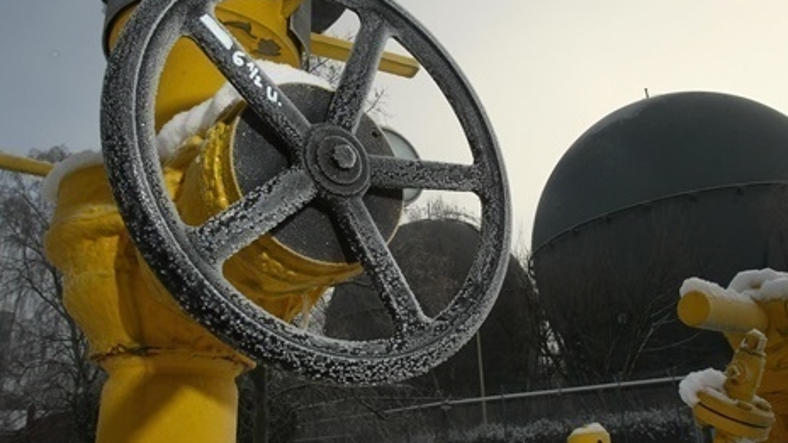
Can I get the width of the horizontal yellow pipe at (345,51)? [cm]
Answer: around 4.1 centimeters
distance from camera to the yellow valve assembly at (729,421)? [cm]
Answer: around 128.4 centimeters
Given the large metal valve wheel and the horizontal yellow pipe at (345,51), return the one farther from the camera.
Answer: the horizontal yellow pipe
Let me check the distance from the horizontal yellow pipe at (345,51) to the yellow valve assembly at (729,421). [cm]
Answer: around 113.5 centimeters
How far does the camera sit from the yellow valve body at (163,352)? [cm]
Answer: around 103.8 centimeters
